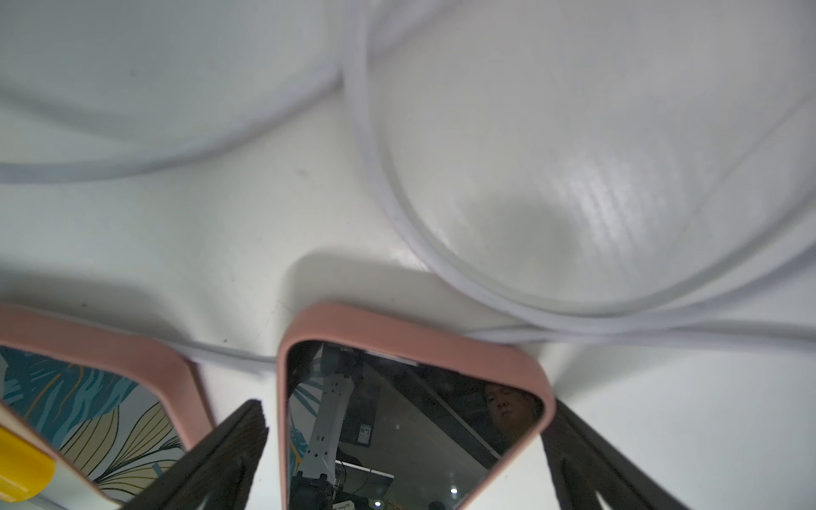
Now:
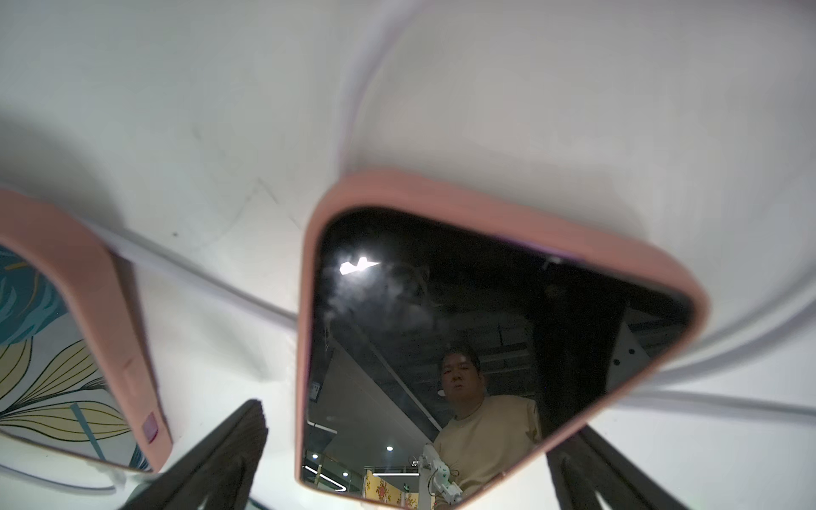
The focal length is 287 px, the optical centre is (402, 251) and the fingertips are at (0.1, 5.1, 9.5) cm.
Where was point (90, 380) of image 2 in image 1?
[166, 440]
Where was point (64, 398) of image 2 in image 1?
[148, 459]
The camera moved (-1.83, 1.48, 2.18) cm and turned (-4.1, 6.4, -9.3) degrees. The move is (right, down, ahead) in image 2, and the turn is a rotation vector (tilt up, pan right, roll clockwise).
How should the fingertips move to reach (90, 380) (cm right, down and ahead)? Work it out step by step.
In image 1: (166, 440)
Lens distortion: small, but non-square pixels can throw off triangulation
Depth ≈ 9.0 cm
Right of the camera ≈ -9.9 cm
Down from the camera ≈ 3.8 cm
Offset = (right, down, depth) − fingertips = (-9.9, 3.8, 9.0) − (0.1, 5.1, 9.5) = (-10.0, -1.3, -0.5) cm
If I closed now, would that point be between the fingertips? no
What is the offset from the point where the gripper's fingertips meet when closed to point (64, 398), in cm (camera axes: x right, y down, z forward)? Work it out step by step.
In image 1: (148, 459)
Lens distortion: small, but non-square pixels can throw off triangulation
Depth ≈ 9.8 cm
Right of the camera ≈ -11.6 cm
Down from the camera ≈ 4.7 cm
Offset = (right, down, depth) − fingertips = (-11.6, 4.7, 9.8) − (0.1, 5.1, 9.5) = (-11.7, -0.4, 0.3) cm
If I closed now, would that point be between the fingertips? no
